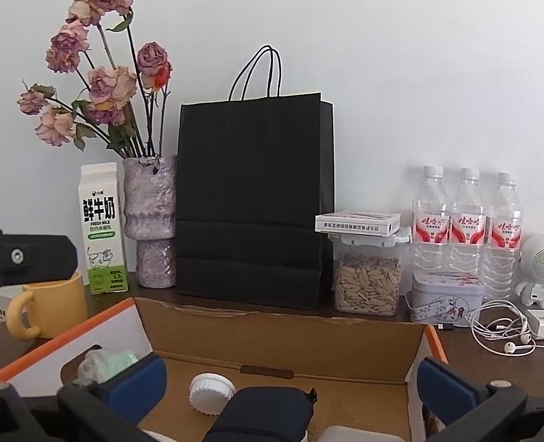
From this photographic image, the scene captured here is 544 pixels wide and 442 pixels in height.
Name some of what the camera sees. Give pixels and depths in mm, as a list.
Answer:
- open cardboard box [292,344]: 375 mm
- seed jar [364,280]: 542 mm
- tin [445,298]: 492 mm
- crumpled pale plastic bag [105,362]: 293 mm
- dark blue pouch [261,422]: 248 mm
- white round lid [212,392]: 297 mm

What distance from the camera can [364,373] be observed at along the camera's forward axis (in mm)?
358

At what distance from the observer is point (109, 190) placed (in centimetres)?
63.6

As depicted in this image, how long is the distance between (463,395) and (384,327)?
271mm

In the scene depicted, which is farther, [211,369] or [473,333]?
[473,333]

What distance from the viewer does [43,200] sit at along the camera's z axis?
0.911 metres

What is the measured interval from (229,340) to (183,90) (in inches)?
20.99

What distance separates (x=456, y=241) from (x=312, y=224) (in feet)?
0.755

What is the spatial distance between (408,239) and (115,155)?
636 mm

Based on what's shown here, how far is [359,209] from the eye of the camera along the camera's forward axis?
65.2cm

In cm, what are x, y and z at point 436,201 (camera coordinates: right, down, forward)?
(26.2, -3.6, 58.1)

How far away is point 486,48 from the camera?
54.1cm

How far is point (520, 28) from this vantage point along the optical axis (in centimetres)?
51.2

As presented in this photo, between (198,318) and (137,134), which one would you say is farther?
(137,134)

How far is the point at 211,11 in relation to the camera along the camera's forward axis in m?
0.691

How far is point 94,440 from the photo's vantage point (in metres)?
0.064

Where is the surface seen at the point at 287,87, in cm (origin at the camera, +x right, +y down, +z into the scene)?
(2.5, -24.0, 66.5)

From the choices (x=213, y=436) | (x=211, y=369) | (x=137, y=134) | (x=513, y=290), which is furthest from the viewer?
(x=137, y=134)
